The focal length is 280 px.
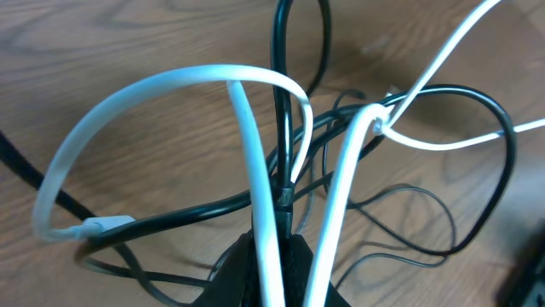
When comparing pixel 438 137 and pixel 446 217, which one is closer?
pixel 446 217

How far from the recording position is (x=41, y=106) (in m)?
0.313

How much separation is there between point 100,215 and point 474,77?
67.5 cm

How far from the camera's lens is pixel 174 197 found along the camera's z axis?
320 millimetres

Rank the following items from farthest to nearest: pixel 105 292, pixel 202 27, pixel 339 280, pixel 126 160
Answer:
pixel 202 27, pixel 339 280, pixel 126 160, pixel 105 292

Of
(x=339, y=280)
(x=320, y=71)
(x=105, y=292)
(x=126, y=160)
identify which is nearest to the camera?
(x=105, y=292)

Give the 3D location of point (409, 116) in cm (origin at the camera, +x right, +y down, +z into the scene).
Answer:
(22.6, -6.3, 46.3)

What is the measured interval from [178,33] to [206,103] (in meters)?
0.118

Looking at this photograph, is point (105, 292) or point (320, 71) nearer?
point (105, 292)

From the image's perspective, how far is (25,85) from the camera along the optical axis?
1.036 ft

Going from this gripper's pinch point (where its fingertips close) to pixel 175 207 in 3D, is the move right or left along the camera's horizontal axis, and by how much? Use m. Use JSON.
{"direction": "left", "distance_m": 0.112}

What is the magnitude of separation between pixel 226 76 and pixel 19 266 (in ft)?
1.044

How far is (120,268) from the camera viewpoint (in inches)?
11.08

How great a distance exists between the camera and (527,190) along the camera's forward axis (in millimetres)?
479

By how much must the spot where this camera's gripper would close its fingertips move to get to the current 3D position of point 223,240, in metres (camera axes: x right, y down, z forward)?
(-0.058, 0.066, 0.223)

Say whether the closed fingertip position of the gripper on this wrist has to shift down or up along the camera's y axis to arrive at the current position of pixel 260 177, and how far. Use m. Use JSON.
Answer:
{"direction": "up", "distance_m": 0.028}

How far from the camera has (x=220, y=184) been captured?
33.9 centimetres

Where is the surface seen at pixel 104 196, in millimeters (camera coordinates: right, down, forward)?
(-186, 46, 299)

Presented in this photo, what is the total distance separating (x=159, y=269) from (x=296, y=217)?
0.167 metres

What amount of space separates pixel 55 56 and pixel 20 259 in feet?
0.768

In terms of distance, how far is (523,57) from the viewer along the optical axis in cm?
62.1

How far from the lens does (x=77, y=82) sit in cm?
33.3

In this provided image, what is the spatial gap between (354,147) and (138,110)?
0.333 meters

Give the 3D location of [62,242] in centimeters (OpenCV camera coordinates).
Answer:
(-21.4, 8.9, 27.5)

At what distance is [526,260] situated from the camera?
1.402ft

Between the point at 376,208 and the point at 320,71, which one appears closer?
the point at 376,208

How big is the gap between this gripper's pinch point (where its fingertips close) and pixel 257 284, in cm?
2.8
